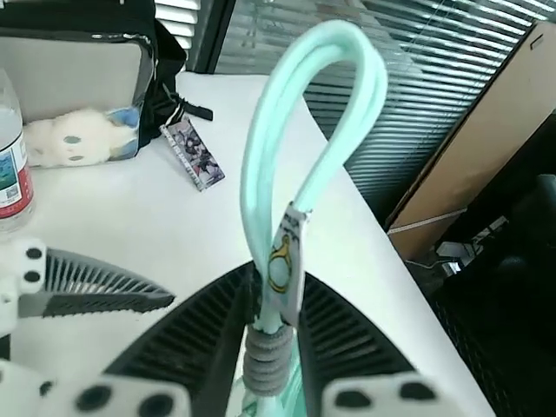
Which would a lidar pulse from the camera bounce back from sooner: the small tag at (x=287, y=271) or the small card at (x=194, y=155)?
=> the small tag
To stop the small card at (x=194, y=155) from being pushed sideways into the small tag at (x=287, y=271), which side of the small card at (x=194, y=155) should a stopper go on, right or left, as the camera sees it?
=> right
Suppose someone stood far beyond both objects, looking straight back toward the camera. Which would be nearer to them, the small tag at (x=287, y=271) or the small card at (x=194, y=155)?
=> the small card
